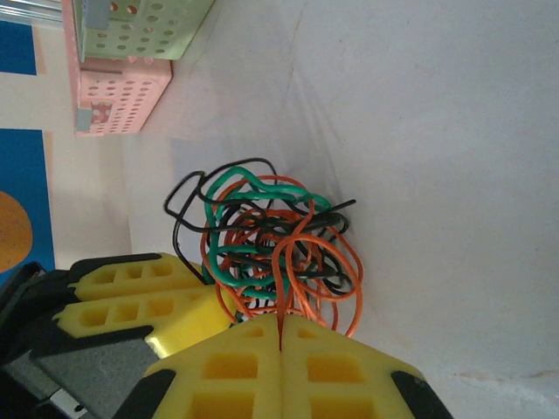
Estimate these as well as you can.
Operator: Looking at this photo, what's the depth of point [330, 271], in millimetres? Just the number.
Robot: 140
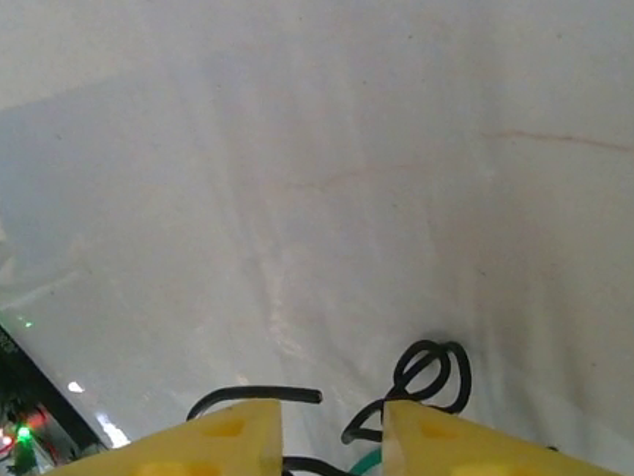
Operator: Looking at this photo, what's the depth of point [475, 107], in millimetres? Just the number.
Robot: 82
